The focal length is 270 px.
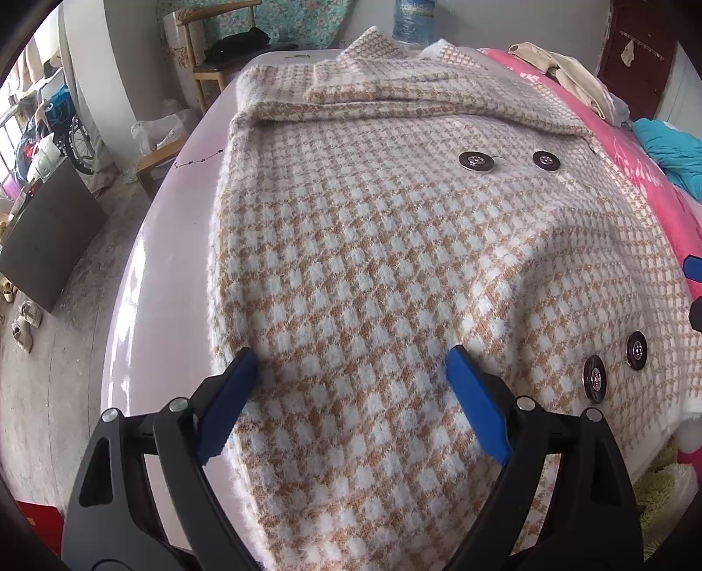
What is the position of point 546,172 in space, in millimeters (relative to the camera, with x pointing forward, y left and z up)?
(174, -165, 93)

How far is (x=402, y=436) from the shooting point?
95mm

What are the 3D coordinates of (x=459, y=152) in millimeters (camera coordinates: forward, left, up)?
(188, -86, 104)

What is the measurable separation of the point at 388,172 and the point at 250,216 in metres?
0.095

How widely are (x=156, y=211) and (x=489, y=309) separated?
0.245 meters

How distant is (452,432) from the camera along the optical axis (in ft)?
0.305

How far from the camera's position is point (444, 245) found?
14.2 cm

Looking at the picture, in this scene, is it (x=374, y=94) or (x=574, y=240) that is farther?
(x=374, y=94)

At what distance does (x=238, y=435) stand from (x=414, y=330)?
0.091 meters

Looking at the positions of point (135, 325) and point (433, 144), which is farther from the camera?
point (433, 144)

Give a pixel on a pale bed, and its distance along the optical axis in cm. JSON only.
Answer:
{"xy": [167, 264], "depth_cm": 14.9}

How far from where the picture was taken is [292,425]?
0.324 ft

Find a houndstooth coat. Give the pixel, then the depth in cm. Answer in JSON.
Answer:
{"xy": [373, 264], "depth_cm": 13.7}

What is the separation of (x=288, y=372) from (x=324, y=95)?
246mm

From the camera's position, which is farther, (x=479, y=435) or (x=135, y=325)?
(x=135, y=325)

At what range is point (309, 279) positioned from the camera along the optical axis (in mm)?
132

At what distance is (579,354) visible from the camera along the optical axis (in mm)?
104

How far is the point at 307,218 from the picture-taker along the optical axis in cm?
15.1

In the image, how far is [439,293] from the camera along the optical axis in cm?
12.9
